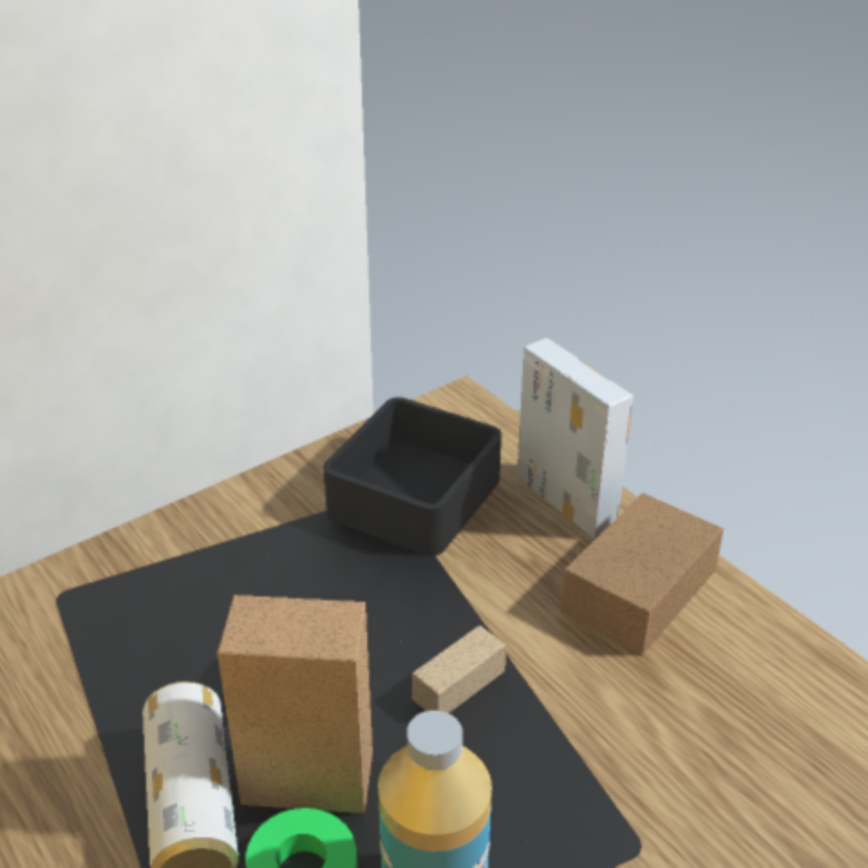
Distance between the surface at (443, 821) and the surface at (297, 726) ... 0.128 m
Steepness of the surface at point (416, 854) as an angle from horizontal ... 90 degrees
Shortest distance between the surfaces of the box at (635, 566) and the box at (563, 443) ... 0.017 m
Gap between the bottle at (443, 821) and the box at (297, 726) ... 0.041 m
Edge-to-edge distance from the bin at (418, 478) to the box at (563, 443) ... 0.016 m
